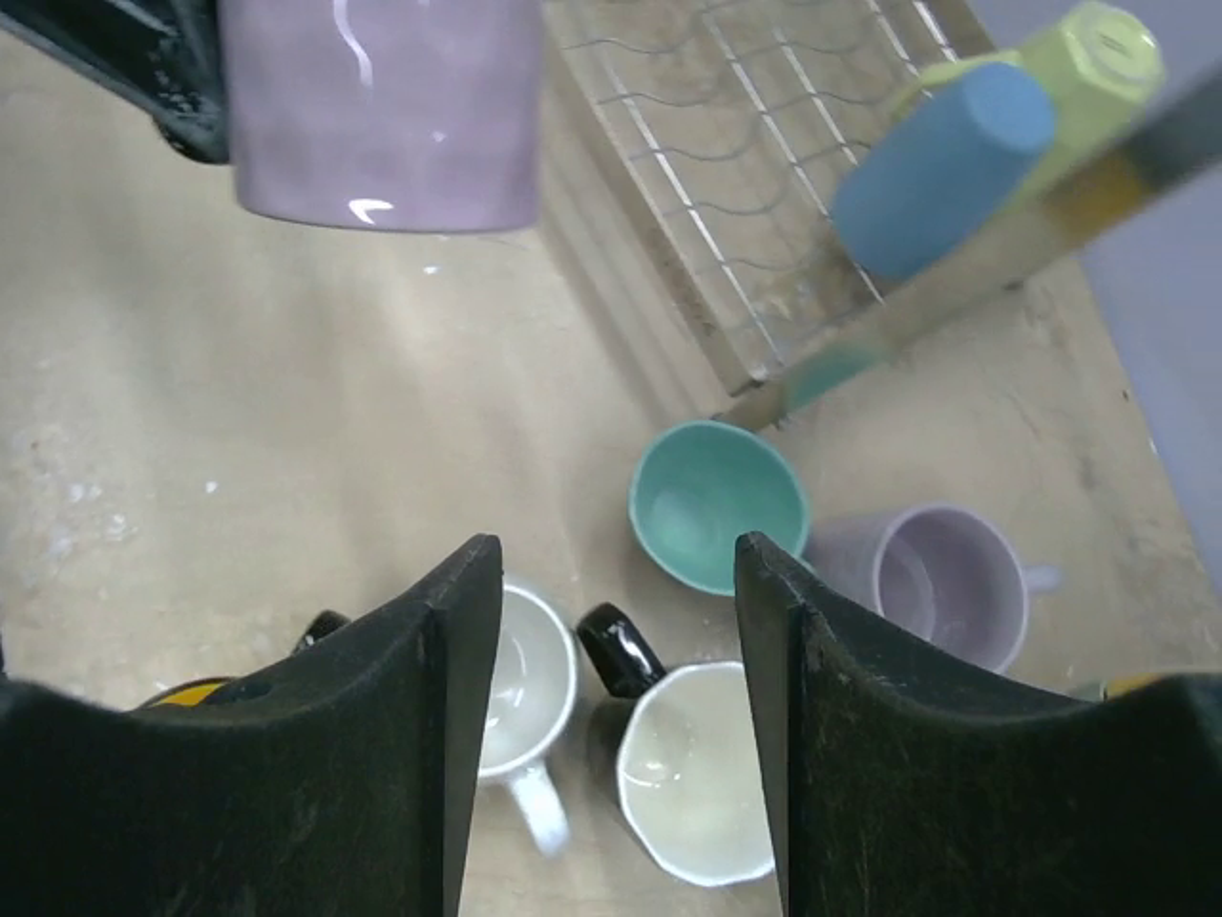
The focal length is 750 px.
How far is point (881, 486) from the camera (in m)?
0.47
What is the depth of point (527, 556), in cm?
40.4
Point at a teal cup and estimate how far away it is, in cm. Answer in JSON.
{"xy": [711, 482], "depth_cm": 41.7}
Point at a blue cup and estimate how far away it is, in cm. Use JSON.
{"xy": [961, 153], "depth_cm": 36.2}
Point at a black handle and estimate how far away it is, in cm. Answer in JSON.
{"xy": [631, 669], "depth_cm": 30.6}
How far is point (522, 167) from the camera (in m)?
0.21
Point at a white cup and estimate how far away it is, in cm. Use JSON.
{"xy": [548, 692], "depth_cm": 31.9}
